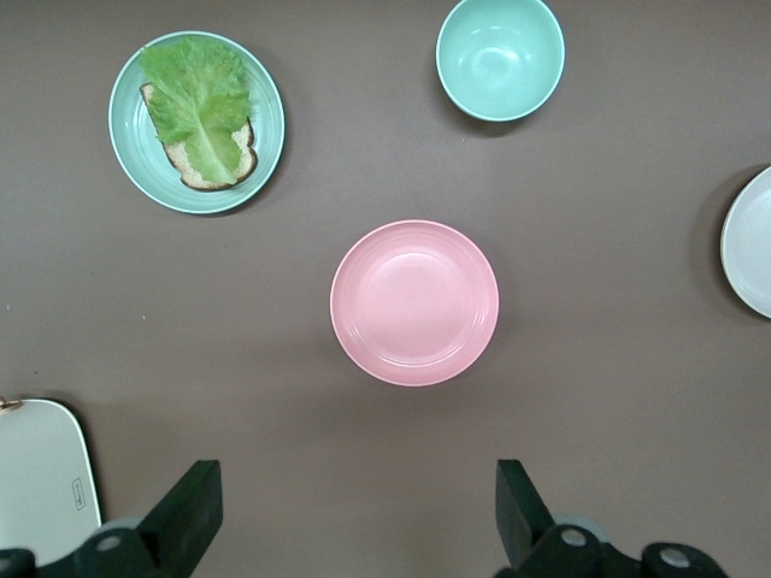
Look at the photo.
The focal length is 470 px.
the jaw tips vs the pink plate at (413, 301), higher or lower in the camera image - lower
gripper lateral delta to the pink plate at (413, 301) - 3.9 cm to the right
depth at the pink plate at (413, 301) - 57.1 cm
